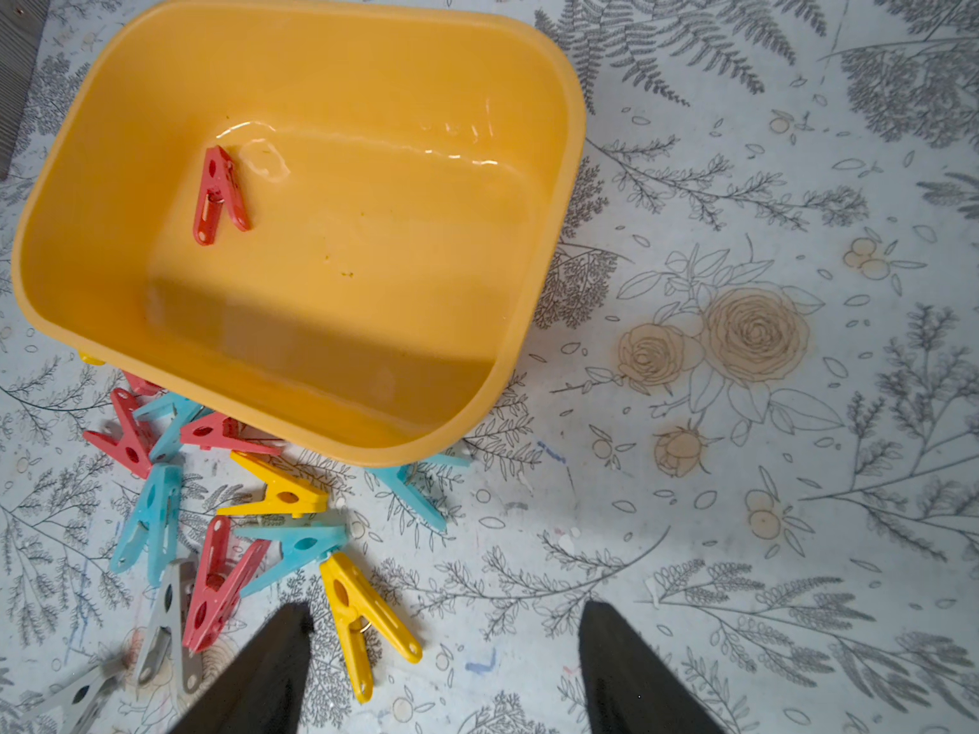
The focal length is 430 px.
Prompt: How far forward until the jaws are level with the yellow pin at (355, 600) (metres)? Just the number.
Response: 0.065

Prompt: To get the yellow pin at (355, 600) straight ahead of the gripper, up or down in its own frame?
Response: down

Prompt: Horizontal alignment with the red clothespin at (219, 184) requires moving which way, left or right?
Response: left

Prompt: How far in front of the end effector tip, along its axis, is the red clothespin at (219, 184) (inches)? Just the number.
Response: 8.1

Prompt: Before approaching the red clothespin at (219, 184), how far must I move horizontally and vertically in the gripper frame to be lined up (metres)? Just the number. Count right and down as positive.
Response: (-0.133, -0.073)

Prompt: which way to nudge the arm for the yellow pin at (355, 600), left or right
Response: left

